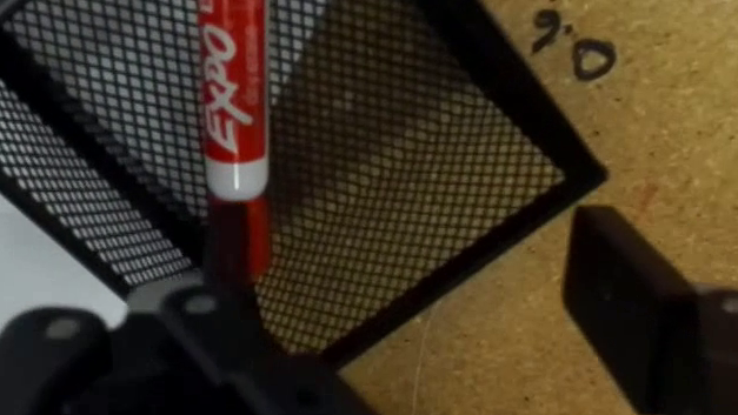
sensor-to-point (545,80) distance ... 24.7 cm
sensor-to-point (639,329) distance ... 14.4 cm
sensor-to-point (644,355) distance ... 14.4 cm
